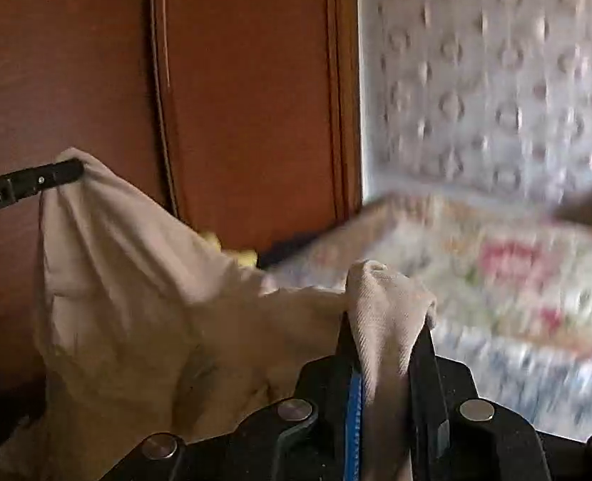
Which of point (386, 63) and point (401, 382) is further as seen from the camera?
point (386, 63)

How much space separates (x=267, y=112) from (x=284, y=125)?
9.2 centimetres

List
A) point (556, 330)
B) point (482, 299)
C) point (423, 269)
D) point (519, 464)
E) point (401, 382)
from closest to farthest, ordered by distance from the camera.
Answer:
1. point (519, 464)
2. point (401, 382)
3. point (556, 330)
4. point (482, 299)
5. point (423, 269)

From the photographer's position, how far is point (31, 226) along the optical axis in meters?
0.877

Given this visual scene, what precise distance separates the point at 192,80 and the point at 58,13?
0.418 metres

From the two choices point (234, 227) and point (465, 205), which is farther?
point (465, 205)

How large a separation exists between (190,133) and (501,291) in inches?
36.38

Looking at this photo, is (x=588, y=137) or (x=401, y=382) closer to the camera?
(x=401, y=382)

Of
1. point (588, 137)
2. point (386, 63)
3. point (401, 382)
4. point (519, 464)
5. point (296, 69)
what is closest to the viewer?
point (519, 464)

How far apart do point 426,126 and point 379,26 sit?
60.6 cm

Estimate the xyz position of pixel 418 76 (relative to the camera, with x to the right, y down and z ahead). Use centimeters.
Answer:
(61.1, -84.7, 211.1)

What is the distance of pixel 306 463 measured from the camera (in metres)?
0.073

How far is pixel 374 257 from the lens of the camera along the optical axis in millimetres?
1294

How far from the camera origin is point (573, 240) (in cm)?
123.8

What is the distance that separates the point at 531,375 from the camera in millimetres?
729

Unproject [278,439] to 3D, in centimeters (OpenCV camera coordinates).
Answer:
(-0.4, 3.6, 7.4)

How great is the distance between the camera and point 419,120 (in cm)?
220.3

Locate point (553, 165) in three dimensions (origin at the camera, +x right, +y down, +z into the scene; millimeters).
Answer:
(1219, -353, 1839)

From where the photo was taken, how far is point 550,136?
5.879 feet

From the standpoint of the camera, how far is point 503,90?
1.855 m

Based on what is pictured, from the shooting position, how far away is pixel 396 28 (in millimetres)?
2067

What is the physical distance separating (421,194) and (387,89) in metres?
0.872

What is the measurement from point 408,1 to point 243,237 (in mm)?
1510
